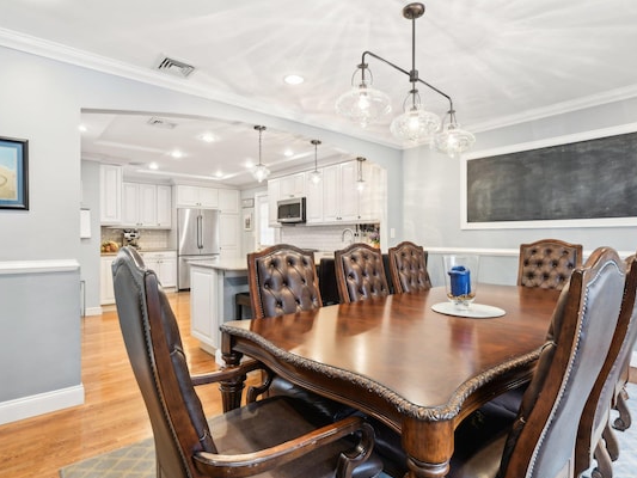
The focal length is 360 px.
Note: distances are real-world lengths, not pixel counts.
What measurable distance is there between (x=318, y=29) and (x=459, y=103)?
1.83 meters

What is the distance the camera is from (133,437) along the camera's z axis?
2103mm

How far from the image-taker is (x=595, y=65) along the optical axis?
2.64m

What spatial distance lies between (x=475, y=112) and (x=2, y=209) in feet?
13.2

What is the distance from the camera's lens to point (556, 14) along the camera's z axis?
2017 mm

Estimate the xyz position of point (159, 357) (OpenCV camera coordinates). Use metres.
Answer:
(-0.32, 0.24, 0.72)

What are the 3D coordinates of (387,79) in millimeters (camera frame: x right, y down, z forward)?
(561, -1286, 2858)

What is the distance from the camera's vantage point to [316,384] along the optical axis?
1.13 meters

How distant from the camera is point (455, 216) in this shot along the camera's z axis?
4282 millimetres

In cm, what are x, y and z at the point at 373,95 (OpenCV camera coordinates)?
(29, -76, 187)

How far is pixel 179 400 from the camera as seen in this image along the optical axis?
2.42 feet

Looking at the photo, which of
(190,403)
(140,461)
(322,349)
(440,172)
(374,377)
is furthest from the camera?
(440,172)

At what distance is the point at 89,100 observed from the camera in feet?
8.28

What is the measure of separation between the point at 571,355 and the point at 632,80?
3.33 metres

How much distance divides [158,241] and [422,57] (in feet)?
22.1

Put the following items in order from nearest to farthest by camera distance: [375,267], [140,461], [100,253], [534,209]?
[140,461]
[375,267]
[534,209]
[100,253]

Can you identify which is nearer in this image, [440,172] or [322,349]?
[322,349]

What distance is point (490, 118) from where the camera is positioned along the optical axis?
383cm

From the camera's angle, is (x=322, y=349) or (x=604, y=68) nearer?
(x=322, y=349)

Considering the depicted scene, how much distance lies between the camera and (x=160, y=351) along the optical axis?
28.5 inches

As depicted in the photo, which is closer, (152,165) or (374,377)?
(374,377)

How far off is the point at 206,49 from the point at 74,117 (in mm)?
1029

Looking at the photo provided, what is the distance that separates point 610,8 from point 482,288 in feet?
6.04
